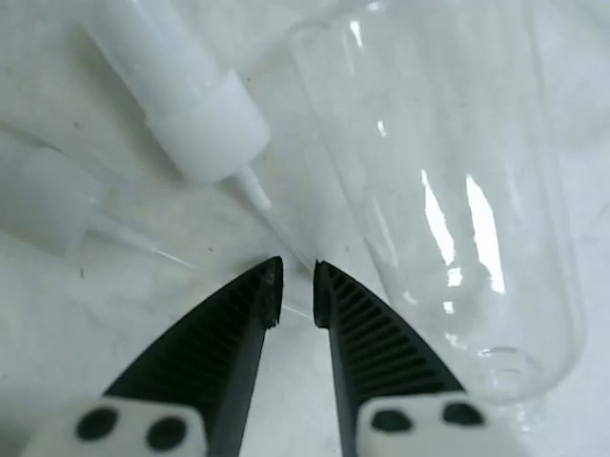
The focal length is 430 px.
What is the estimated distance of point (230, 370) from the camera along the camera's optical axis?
3.50 inches

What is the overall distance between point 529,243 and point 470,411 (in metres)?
0.082

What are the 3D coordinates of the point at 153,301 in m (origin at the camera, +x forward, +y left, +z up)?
(0.137, 0.051, -0.023)

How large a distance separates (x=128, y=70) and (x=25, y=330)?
9.2 centimetres

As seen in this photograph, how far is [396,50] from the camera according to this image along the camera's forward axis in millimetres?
118

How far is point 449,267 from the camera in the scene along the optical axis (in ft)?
0.465

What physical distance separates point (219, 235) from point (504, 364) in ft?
0.365

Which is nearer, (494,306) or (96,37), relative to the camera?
(96,37)

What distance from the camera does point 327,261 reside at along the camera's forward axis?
0.454ft

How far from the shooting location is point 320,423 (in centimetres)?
15.8

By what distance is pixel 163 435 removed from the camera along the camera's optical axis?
0.223 ft

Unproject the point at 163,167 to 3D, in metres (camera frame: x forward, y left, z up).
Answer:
(0.125, 0.044, 0.018)

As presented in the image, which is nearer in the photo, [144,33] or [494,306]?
[144,33]

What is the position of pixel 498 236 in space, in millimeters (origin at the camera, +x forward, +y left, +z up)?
(138, -59, -2)

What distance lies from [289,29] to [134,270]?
84mm

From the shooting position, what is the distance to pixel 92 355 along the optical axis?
143 mm

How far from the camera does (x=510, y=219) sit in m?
0.136

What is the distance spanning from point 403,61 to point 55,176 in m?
0.100

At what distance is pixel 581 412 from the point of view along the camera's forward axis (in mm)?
166
